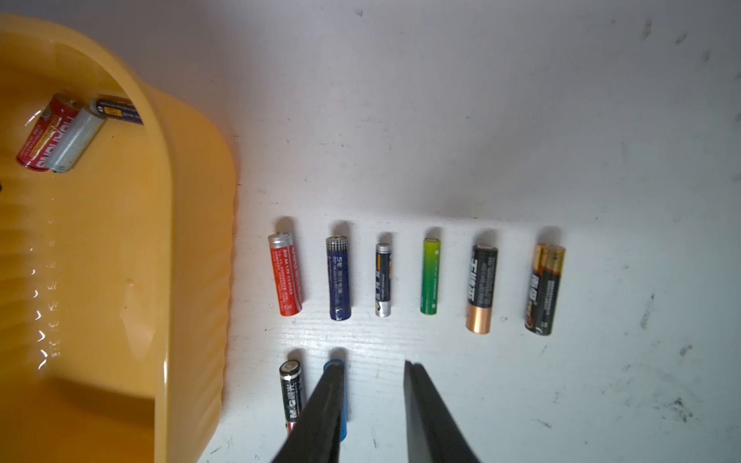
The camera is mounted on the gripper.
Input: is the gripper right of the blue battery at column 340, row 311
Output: Yes.
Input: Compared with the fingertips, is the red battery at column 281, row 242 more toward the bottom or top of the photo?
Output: Top.
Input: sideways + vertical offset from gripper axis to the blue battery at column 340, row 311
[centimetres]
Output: Left: 1.8 cm, then down: 2.3 cm.
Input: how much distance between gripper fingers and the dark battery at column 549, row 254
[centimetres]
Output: About 11.7 cm.
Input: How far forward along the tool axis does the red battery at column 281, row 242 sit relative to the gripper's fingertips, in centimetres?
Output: About 7.0 cm.
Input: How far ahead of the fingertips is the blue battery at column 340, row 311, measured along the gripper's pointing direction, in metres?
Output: About 0.057 m.
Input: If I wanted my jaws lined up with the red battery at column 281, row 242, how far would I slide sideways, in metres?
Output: Left: 0.053 m.
